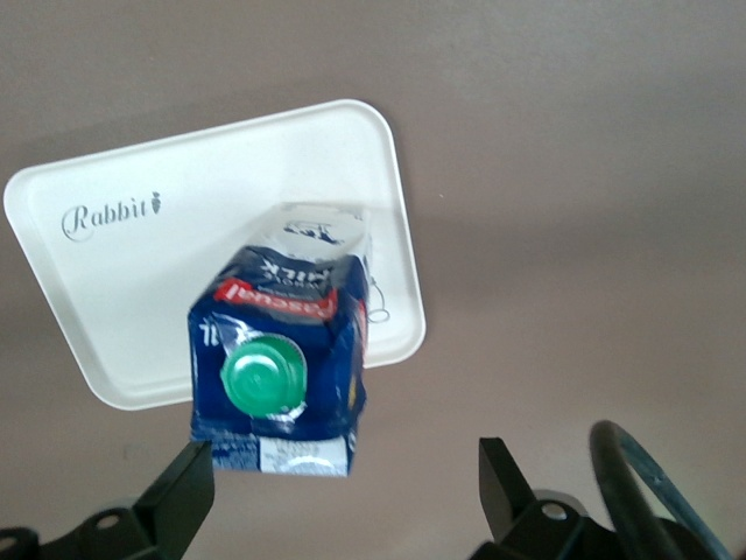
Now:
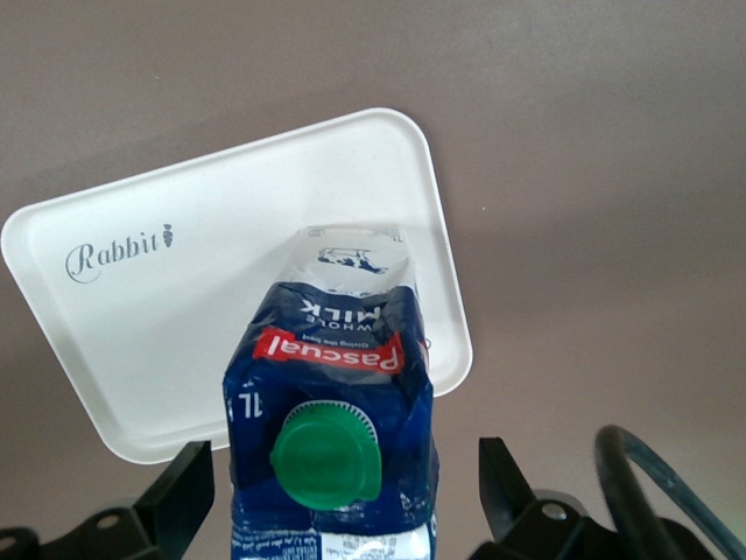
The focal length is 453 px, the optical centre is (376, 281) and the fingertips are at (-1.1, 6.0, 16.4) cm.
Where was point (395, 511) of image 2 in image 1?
[318, 423]
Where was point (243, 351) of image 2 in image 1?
[207, 294]
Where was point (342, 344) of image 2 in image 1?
[290, 296]
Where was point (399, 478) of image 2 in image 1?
[322, 396]
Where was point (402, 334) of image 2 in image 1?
[339, 290]
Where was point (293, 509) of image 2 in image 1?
[237, 418]
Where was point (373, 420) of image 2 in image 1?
[303, 350]
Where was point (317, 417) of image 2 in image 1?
[260, 346]
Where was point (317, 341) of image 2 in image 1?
[270, 292]
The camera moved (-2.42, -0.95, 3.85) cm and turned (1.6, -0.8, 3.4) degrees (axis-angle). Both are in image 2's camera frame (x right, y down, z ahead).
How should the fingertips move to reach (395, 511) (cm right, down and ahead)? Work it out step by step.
In image 1: (318, 423)
Lens distortion: small
Without the rotation = (318, 423) rotated by (-1.6, 0.8, -3.4) degrees = (333, 440)
Parallax in y = 440 - 511 = -71 px
Pixels from centre = 440 - 281 = 159 px
Depth = (focal length × move down - pixels from centre × move ahead) / parallax = (453 × (-0.95) - 159 × 3.85) / (-71) = (-430.35 - 612.15) / (-71) = -1042.5 / (-71) = 14.7 cm
Right of the camera = (x - centre x) × depth / focal length = (395 - 376) × 14.7 / 453 = 0.6 cm
Down from the camera = (y - centre y) × depth / focal length = (511 - 281) × 14.7 / 453 = 7.5 cm
From the fingertips = (right, down, depth) - fingertips = (0.6, 7.5, 14.7) - (-1.1, 6.0, 16.4) = (1.7, 1.5, -1.7) cm
Between the fingers? maybe
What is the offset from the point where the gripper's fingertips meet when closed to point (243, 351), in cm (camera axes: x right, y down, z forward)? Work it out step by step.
In image 1: (207, 294)
Lens distortion: small
Without the rotation = (207, 294) rotated by (-1.6, 0.8, -3.4) degrees = (215, 316)
Parallax in y = 316 - 351 = -35 px
Pixels from centre = 316 - 281 = 35 px
Depth = (focal length × move down - pixels from centre × move ahead) / parallax = (453 × (-0.95) - 35 × 3.85) / (-35) = (-430.35 - 134.75) / (-35) = -565.1 / (-35) = 16.1 cm
Right of the camera = (x - centre x) × depth / focal length = (243 - 376) × 16.1 / 453 = -4.7 cm
Down from the camera = (y - centre y) × depth / focal length = (351 - 281) × 16.1 / 453 = 2.5 cm
From the fingertips = (right, down, depth) - fingertips = (-4.7, 2.5, 16.1) - (-1.1, 6.0, 16.4) = (-3.6, -3.5, -0.3) cm
Between the fingers? no
